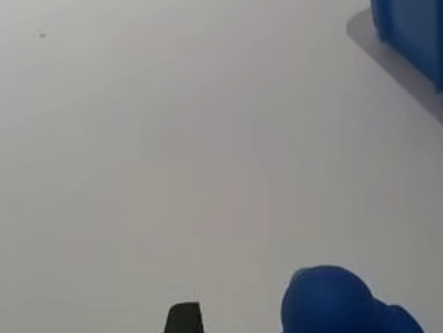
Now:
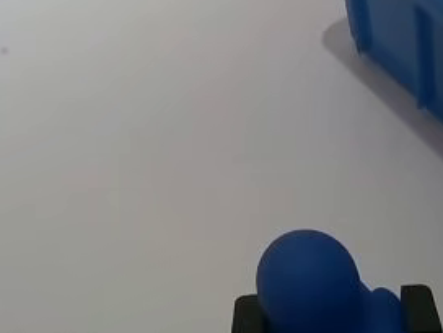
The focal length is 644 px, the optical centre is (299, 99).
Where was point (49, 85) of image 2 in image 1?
[85, 68]
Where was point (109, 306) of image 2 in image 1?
[146, 269]
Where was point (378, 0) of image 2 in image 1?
out of view
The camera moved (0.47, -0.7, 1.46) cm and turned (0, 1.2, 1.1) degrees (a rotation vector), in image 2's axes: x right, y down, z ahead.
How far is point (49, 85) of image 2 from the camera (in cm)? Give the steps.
Same point in image 1: (85, 68)
Lens distortion: small
Corrected for the turn = (85, 68) rotated by (0, -1.2, -1.1) degrees = (69, 72)
Shift in x = 69 - 49 = 20 px
Pixels from centre = 69 - 299 = -230 px
Depth = (focal length * move right - pixels from centre * move ahead) / shift = (644 * 0.47 - (-230) * 1.46) / 20 = (302.68 - (-335.8)) / 20 = 638.48 / 20 = 31.9 cm
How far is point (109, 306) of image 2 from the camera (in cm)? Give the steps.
Same point in image 1: (146, 269)
Lens distortion: small
Corrected for the turn = (146, 269) rotated by (0, -1.2, -1.1) degrees = (135, 273)
Shift in y = 273 - 306 = -33 px
Pixels from centre = 273 - 99 = 174 px
Depth = (focal length * move down - pixels from centre * move ahead) / shift = (644 * (-0.7) - 174 * 1.46) / (-33) = (-450.8 - 254.04) / (-33) = -704.84 / (-33) = 21.4 cm
